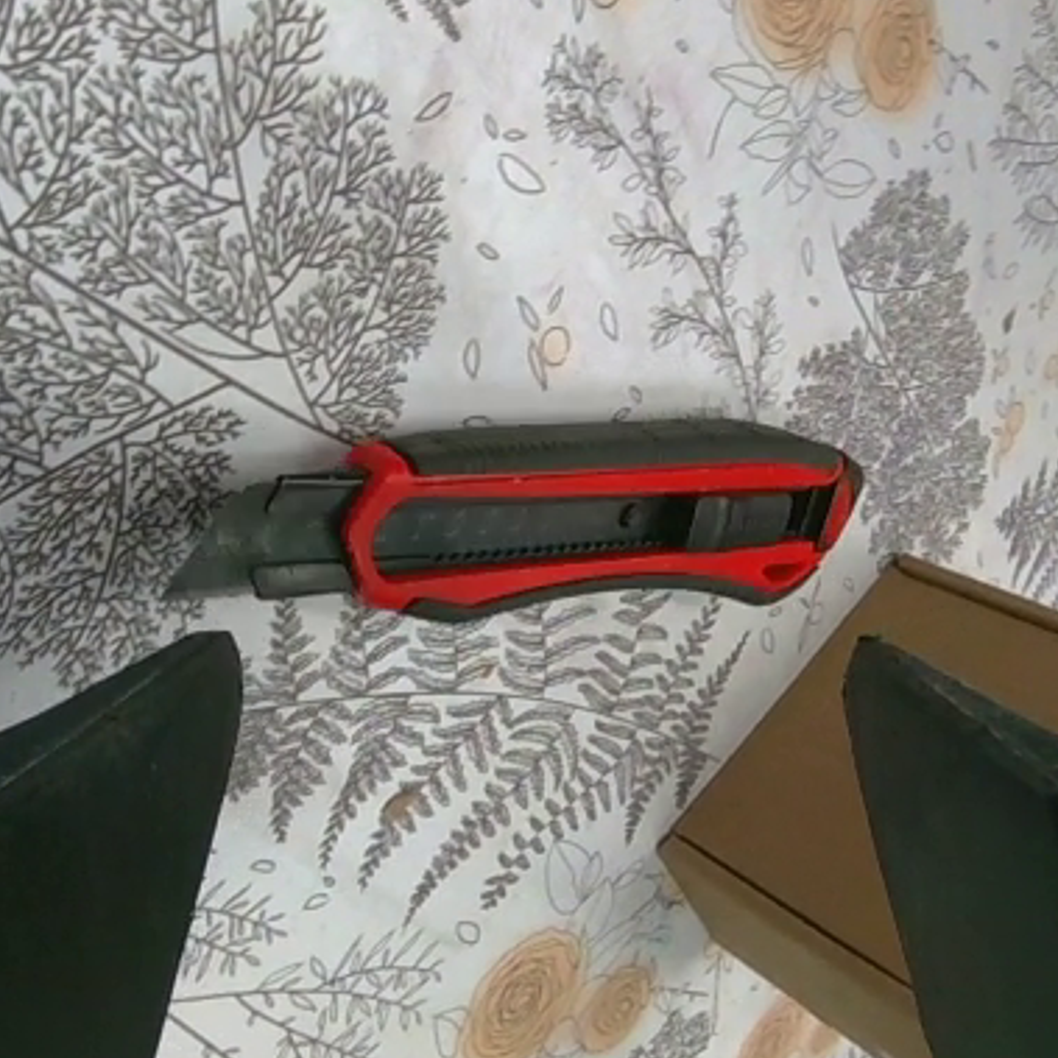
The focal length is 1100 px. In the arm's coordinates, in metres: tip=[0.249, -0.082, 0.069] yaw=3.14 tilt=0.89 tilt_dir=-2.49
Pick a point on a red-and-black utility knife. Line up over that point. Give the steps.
Red-and-black utility knife: pixel (448, 526)
Spot straight below the gripper: (389, 582)
Error right in the image ~ 0.013 m
Error up in the image ~ 0.005 m
Image right, in the arm's axes = (cos(yaw), sin(yaw)) = (cos(3.14), sin(3.14)) = (-1.000, 0.002)
Image up, in the arm's axes = (-sin(yaw), cos(yaw)) = (-0.002, -1.000)
Move = error right * image right + error up * image up = 0.013 * (-1.000, 0.002) + 0.005 * (-0.002, -1.000) = (-0.013, -0.005) m
Target = tip + move = (0.249, -0.082) + (-0.013, -0.005) = (0.236, -0.087) m
Distance to move = sqrt((-0.013)**2 + (-0.005)**2) = 0.014 m
Already lined up (within 0.02 m)? 0.014 < 0.02, so yes
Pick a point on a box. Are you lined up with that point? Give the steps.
Box: pixel (771, 855)
Spot straight below the gripper: (389, 582)
Error right in the image ~ 0.099 m
Error up in the image ~ -0.103 m
Image right, in the arm's axes = (cos(yaw), sin(yaw)) = (cos(3.14), sin(3.14)) = (-1.000, 0.002)
Image up, in the arm's axes = (-sin(yaw), cos(yaw)) = (-0.002, -1.000)
Move = error right * image right + error up * image up = 0.099 * (-1.000, 0.002) + (-0.103) * (-0.002, -1.000) = (-0.099, 0.103) m
Target = tip + move = (0.249, -0.082) + (-0.099, 0.103) = (0.150, 0.021) m
Distance to move = sqrt((-0.099)**2 + 0.103**2) = 0.143 m
Lined up (within 0.02 m)? 0.143 >= 0.02, so no
